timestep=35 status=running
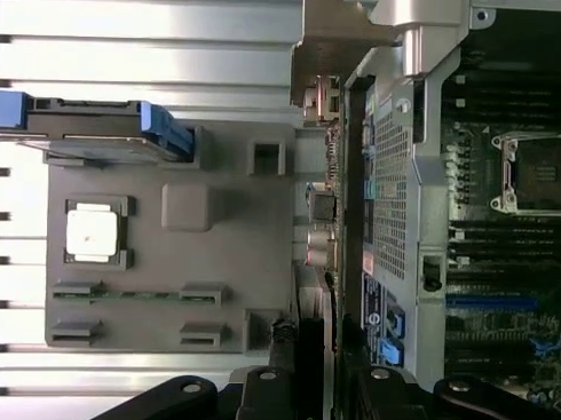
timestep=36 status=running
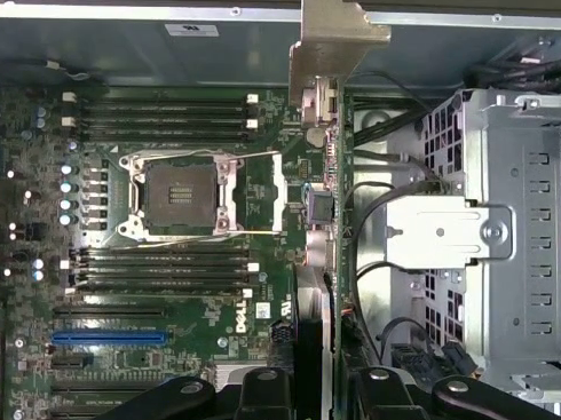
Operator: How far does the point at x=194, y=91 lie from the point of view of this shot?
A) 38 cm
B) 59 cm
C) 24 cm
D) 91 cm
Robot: A
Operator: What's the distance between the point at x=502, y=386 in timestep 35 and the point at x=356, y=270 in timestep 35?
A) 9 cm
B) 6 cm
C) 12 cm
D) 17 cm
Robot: D
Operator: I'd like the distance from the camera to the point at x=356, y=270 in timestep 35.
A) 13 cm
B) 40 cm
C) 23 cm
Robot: B
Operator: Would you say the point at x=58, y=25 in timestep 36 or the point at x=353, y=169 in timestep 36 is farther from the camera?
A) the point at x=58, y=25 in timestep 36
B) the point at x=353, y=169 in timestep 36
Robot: B
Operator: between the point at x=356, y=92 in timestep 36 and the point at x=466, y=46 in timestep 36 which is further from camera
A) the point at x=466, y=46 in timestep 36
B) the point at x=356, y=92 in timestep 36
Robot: B
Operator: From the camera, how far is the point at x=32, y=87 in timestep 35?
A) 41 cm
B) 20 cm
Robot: A
